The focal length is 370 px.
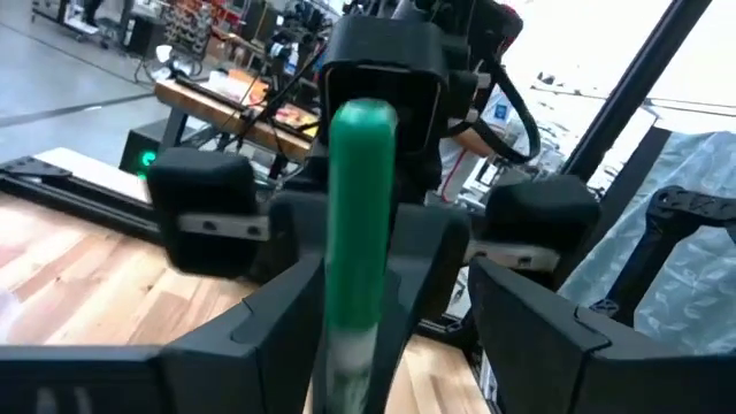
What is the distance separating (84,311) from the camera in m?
0.384

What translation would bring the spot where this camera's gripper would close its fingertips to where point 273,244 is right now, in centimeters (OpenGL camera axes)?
(-5.0, 0.5, -4.3)

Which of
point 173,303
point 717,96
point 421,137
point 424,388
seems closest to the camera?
point 421,137

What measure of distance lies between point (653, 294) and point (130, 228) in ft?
7.706

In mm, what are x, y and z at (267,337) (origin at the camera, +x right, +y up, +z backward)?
(-17, -21, -60)

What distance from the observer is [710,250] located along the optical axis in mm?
1804

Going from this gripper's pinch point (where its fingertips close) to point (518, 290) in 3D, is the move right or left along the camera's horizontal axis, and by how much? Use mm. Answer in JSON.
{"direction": "right", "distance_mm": 23}

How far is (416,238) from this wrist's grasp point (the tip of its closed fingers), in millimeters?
31

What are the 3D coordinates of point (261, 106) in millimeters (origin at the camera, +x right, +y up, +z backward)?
(-510, 486, -1741)

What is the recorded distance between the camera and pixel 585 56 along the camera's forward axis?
13.473 ft

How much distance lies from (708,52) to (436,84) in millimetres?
4151

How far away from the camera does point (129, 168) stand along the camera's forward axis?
5.981ft

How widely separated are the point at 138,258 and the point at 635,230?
2543mm

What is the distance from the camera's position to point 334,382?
9.0 centimetres

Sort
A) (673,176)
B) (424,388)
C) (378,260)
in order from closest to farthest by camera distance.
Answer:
(378,260)
(424,388)
(673,176)

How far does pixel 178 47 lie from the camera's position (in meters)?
4.925

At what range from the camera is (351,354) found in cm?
8.2

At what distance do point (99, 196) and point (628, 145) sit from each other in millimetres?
3108

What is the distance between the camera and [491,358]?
0.093 metres

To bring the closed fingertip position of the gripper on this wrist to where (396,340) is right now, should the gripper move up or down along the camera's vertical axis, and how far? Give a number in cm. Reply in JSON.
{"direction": "down", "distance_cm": 2.1}

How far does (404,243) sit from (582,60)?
4.937 meters

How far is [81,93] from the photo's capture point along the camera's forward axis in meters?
3.304

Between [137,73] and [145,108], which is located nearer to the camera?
[145,108]

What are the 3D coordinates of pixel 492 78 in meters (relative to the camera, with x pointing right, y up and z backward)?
(0.072, 0.078, -0.219)

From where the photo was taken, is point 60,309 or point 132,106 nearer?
point 60,309

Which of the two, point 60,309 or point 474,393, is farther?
point 474,393

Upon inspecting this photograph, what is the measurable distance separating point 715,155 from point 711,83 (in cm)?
156.5
